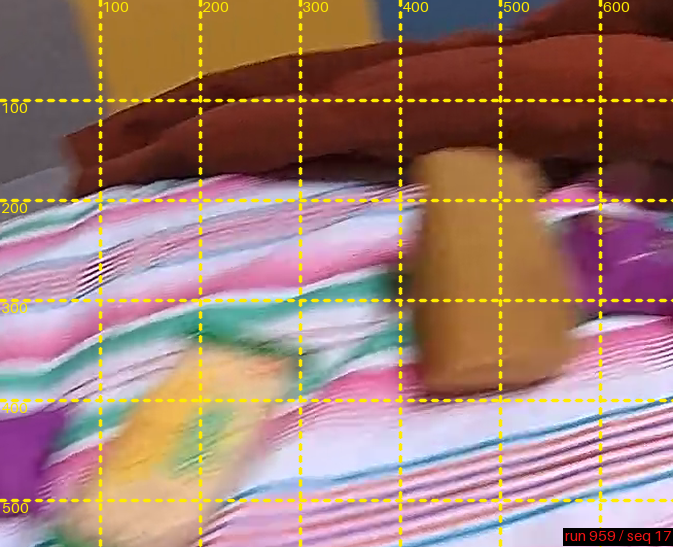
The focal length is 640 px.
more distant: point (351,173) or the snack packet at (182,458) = point (351,173)
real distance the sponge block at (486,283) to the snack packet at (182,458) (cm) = 11.8
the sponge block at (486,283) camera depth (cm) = 21.1
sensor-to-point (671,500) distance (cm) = 18.8
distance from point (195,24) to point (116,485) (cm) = 74.2
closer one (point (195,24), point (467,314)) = point (467,314)
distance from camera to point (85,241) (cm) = 34.5
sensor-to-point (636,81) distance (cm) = 25.9
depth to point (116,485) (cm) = 19.3
